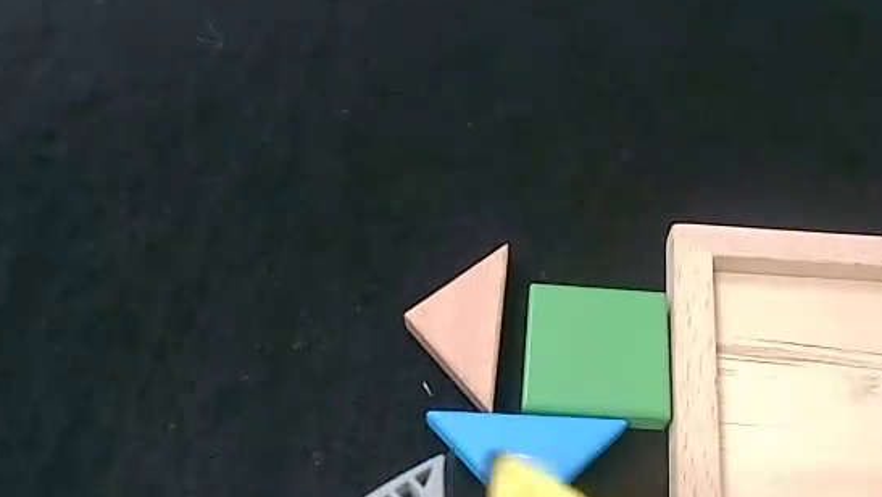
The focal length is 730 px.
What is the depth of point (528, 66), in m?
0.229
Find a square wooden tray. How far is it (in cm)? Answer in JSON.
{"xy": [692, 421], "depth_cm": 17.5}
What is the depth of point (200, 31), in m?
0.236
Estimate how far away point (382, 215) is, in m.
0.204
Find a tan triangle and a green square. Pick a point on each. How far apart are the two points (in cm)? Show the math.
Tan triangle: at (468, 323), depth ≈ 18.6 cm
Green square: at (594, 357), depth ≈ 18.0 cm
Gap in the image plane ≈ 3.2 cm
Depth gap = 18.6 - 18.0 = 0.6 cm
Straight-line distance = √(gap in the image plane² + depth gap²) = √(3.2² + 0.6²) = 3.3 cm
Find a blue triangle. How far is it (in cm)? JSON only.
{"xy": [529, 441], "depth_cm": 16.9}
